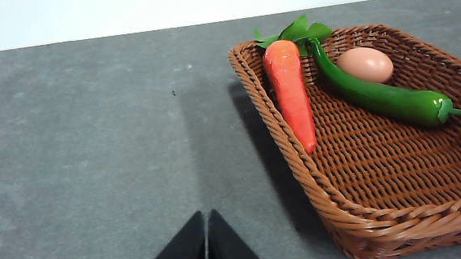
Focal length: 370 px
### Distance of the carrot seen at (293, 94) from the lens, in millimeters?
Close to 349 mm.

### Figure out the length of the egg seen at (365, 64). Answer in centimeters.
Around 5.6 cm, longest side.

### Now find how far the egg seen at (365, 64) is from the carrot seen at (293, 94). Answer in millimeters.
About 105 mm apart.

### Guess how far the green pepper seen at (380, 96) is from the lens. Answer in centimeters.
Roughly 35.3 cm from the viewpoint.

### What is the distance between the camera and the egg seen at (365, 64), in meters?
0.394 m.

